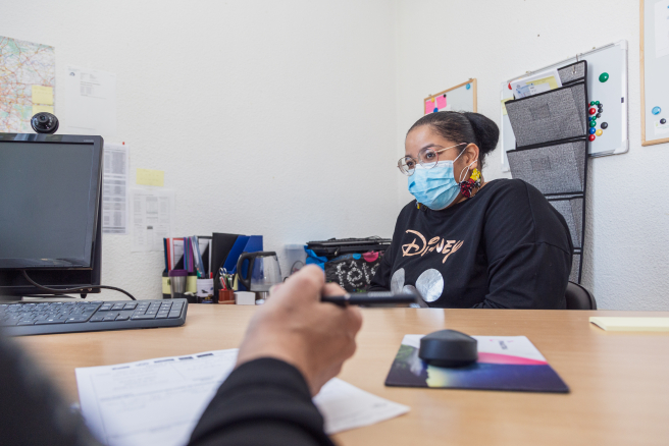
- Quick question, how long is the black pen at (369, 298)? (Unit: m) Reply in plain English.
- Estimated 0.11 m.
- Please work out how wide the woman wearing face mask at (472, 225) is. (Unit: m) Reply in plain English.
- Maybe 0.52 m.
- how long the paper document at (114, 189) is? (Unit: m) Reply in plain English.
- Best guess, 0.32 m.
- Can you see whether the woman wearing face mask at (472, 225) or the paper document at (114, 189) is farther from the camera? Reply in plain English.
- The paper document is farther.
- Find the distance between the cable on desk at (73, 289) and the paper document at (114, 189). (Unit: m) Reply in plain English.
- I get 0.70 m.
